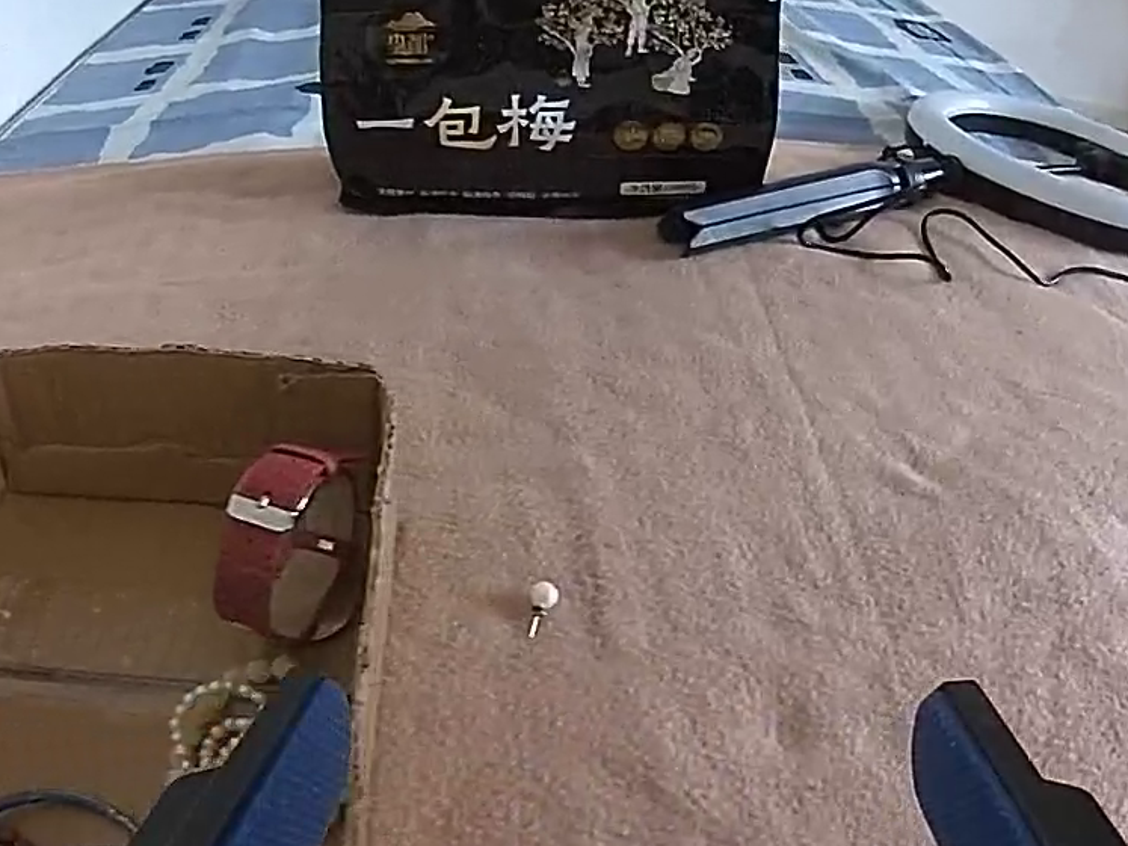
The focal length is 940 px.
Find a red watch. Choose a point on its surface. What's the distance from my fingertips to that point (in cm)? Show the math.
Where the fingertips would meet: pixel (619, 688), depth ≈ 13.1 cm
Red watch: pixel (287, 537), depth ≈ 23.2 cm
Ahead = object depth - fingertip depth = 23.2 - 13.1 = 10.1 cm
Right of the fingertips ≈ -8.7 cm
Down from the fingertips ≈ -1.1 cm
Distance = √(ahead² + right² + down²) = √(10.1² + (-8.7)² + (-1.1)²) = 13.4 cm
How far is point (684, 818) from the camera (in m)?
0.241
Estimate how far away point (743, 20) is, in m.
0.445
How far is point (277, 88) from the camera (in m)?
0.657
